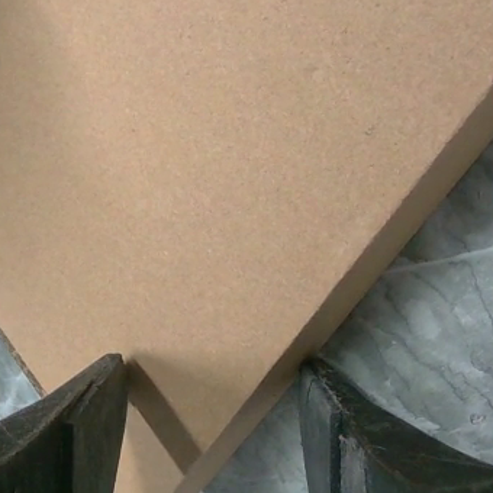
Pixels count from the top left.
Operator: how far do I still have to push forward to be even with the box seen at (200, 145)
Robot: 0.022 metres
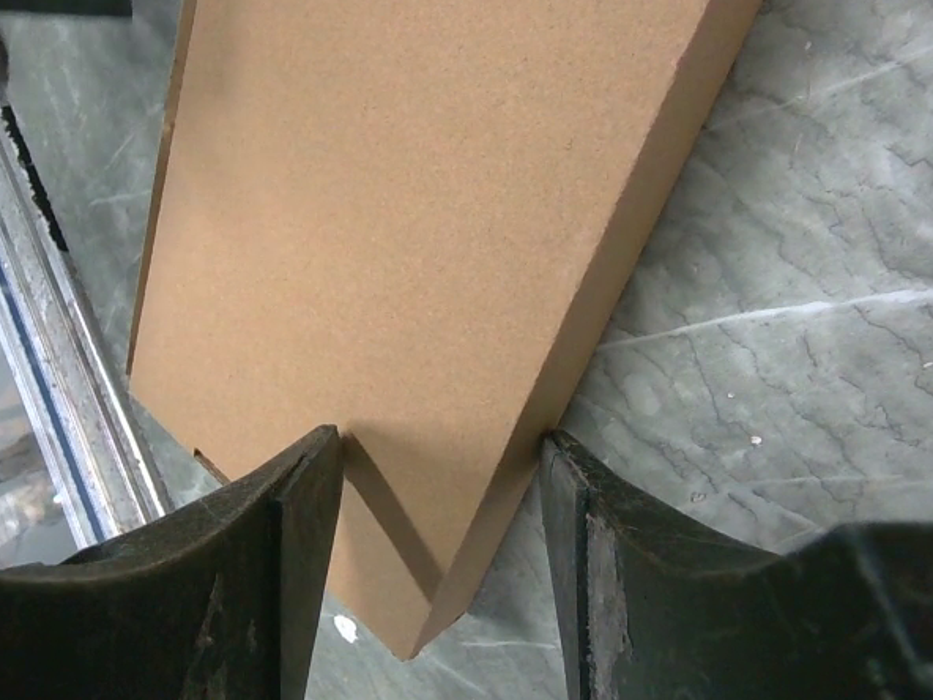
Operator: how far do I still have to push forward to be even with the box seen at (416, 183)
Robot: 0.028 metres
